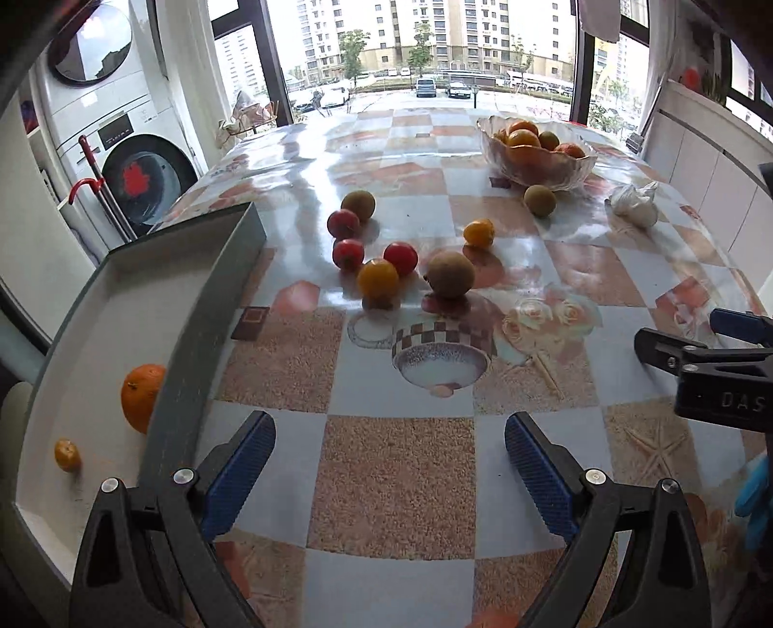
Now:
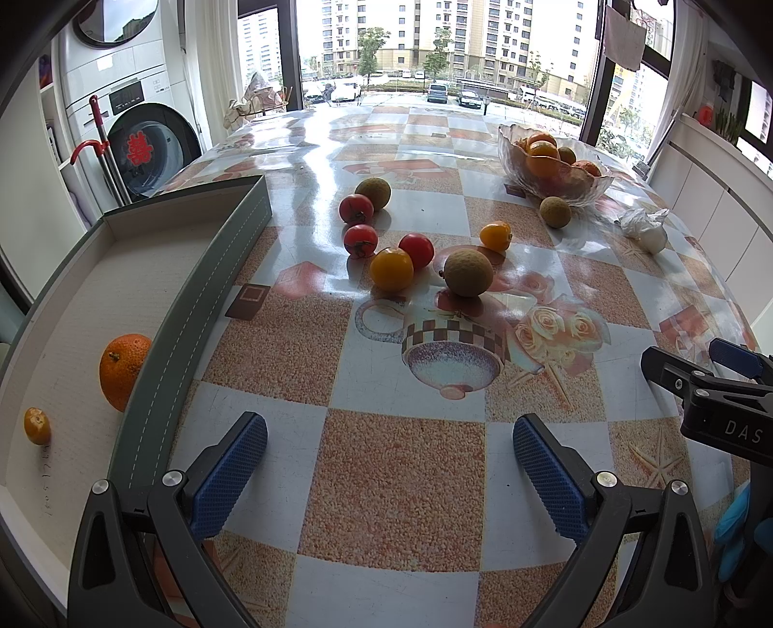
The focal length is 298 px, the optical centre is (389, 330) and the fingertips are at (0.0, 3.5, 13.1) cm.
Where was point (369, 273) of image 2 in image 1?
[358, 285]
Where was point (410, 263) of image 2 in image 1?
[395, 271]
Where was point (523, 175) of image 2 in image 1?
[505, 166]
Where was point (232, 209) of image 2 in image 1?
[226, 238]
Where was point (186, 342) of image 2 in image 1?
[197, 366]
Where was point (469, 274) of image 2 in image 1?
[450, 276]
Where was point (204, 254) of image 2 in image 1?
[205, 283]
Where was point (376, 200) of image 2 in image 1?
[362, 212]
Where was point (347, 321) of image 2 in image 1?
[341, 332]
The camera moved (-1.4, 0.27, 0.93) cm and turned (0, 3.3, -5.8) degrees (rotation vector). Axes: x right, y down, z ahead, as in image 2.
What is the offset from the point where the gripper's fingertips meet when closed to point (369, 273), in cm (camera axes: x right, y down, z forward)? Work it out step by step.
Same point in image 1: (358, 285)
Lens distortion: small
Corrected for the turn = (358, 285) rotated by (0, -3.3, 5.8) degrees = (345, 281)
Parallax in x = 345 - 369 = -24 px
Pixels from centre = 345 - 389 = -44 px
Depth = (focal length * move right - pixels from centre * move ahead) / parallax = (298 * (-1.4) - (-44) * 0.93) / (-24) = (-417.2 - (-40.92)) / (-24) = -376.28 / (-24) = 15.7 cm
Right of the camera = (x - centre x) * depth / focal length = (369 - 389) * 15.7 / 298 = -1.1 cm
Down from the camera = (y - centre y) * depth / focal length = (273 - 330) * 15.7 / 298 = -3.0 cm
From the fingertips = (right, down, depth) - fingertips = (-1.1, -3.0, 15.7) - (0.0, 3.5, 13.1) = (-1.1, -6.5, 2.6) cm
Would closing now pinch that exact spot? no
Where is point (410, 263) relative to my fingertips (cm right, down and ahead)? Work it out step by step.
Same point in image 1: (395, 271)
Lens distortion: small
Corrected for the turn = (395, 271) rotated by (0, -3.3, 5.8) degrees = (384, 271)
Parallax in x = 384 - 410 = -26 px
Pixels from centre = 384 - 389 = -5 px
Depth = (focal length * move right - pixels from centre * move ahead) / parallax = (298 * (-1.4) - (-5) * 0.93) / (-26) = (-417.2 - (-4.65)) / (-26) = -412.55 / (-26) = 15.9 cm
Right of the camera = (x - centre x) * depth / focal length = (410 - 389) * 15.9 / 298 = 1.1 cm
Down from the camera = (y - centre y) * depth / focal length = (263 - 330) * 15.9 / 298 = -3.6 cm
From the fingertips = (right, down, depth) - fingertips = (1.1, -3.6, 15.9) - (0.0, 3.5, 13.1) = (1.1, -7.1, 2.8) cm
Would closing now pinch that exact spot? no
